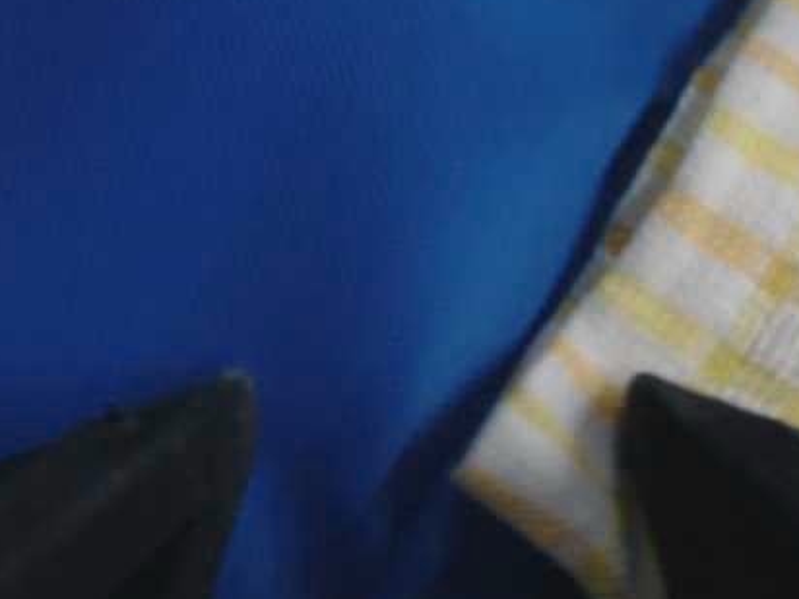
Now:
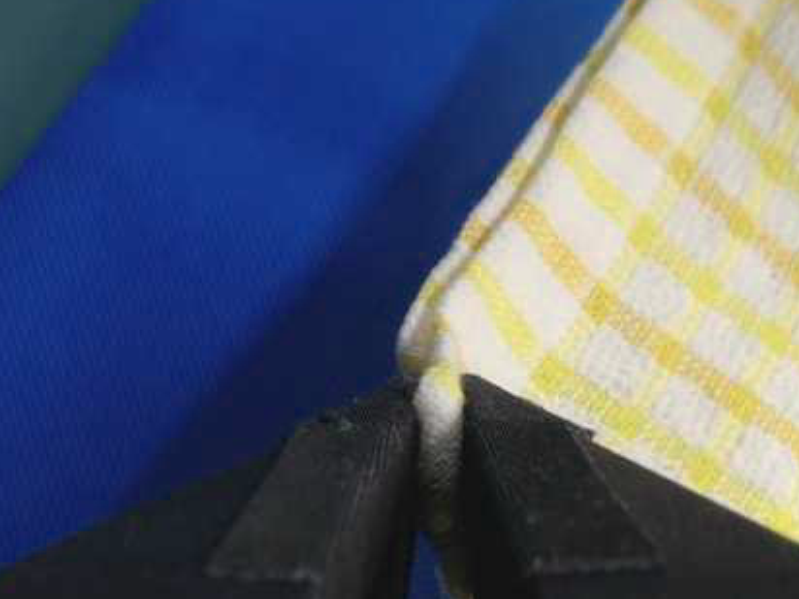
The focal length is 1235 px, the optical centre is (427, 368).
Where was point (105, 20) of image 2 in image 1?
out of view
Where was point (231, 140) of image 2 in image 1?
out of view
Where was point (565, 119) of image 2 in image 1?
moved
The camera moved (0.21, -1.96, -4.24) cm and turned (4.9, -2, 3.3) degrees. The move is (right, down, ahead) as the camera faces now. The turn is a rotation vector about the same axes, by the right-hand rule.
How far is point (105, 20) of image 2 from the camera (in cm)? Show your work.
In image 1: out of view, so can't triangulate
Estimated depth ≈ 23.7 cm
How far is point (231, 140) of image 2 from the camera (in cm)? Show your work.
In image 1: out of view, so can't triangulate
Estimated depth ≈ 23.4 cm
